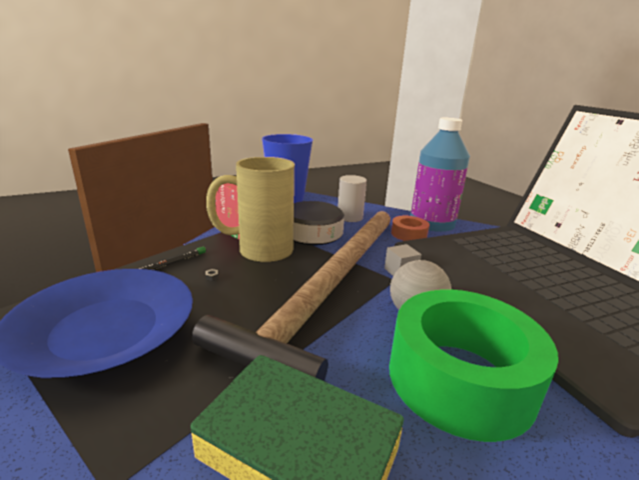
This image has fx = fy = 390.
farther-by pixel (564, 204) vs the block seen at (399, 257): 7.7cm
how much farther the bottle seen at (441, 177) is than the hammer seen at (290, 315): 21.0cm
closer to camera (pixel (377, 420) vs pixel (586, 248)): pixel (377, 420)
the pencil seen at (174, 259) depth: 44.9cm
